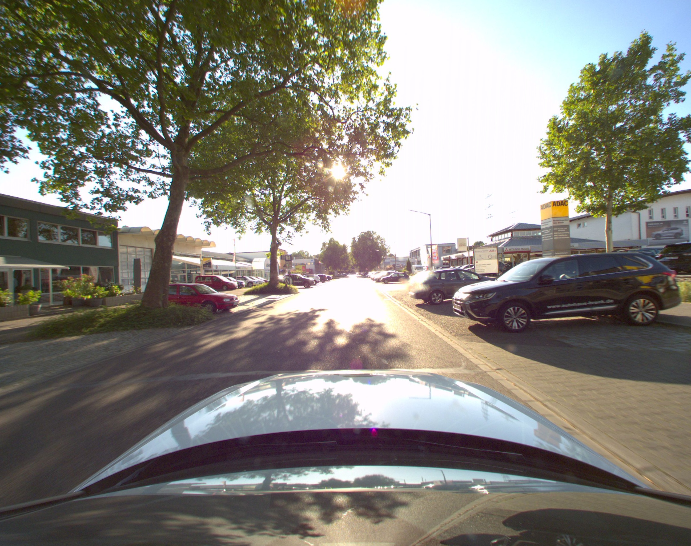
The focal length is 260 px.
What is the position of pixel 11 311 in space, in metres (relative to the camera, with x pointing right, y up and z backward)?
(-14.66, -1.72, -11.20)

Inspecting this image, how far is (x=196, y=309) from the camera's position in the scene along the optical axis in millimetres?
10198

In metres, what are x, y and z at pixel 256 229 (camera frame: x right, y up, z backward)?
(-9.75, 4.33, -26.97)

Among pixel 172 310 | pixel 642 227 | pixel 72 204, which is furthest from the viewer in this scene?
pixel 642 227

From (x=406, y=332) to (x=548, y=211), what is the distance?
17.9 meters

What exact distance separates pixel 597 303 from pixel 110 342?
472 inches

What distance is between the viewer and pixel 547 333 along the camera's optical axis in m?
5.61

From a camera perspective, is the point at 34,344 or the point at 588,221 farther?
the point at 588,221

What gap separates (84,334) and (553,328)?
12851 mm

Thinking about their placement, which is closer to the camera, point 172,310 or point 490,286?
point 490,286

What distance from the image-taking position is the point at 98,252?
20.0 m

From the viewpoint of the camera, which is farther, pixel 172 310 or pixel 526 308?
pixel 172 310

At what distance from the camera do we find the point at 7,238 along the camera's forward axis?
14.9 m

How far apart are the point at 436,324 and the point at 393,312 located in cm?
304

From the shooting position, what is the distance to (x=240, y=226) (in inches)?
1164

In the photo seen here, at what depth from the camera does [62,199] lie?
11.3 meters

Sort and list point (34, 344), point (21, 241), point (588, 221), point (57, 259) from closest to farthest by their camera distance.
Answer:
point (34, 344) < point (21, 241) < point (57, 259) < point (588, 221)

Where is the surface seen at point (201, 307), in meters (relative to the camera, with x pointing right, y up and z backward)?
(-5.93, -1.43, -10.30)

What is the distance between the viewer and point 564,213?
58.2 ft

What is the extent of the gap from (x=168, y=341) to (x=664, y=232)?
51349mm

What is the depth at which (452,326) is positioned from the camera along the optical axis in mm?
7009

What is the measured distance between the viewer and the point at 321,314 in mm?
10027

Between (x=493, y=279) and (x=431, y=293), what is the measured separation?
4.08 meters
